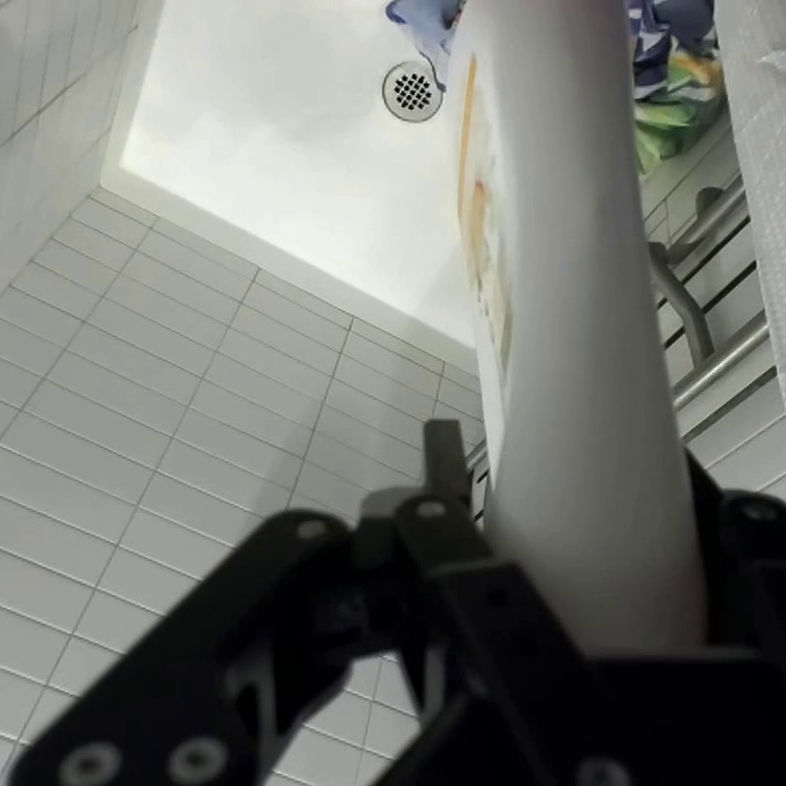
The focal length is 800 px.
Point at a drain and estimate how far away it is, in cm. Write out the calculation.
Pixel: (412, 96)
Endpoints: (399, 65), (421, 122)
Size in pixels = sqrt((421 - 399)^2 + (122 - 65)^2) = 61 px
True size ≈ 11.4 cm
Depth = focal length * true size / size in pixels = 800 * 11.4 / 61 = 149.5 cm
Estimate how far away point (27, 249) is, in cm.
147.0
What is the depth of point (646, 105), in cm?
133.8
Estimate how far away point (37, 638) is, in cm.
111.2
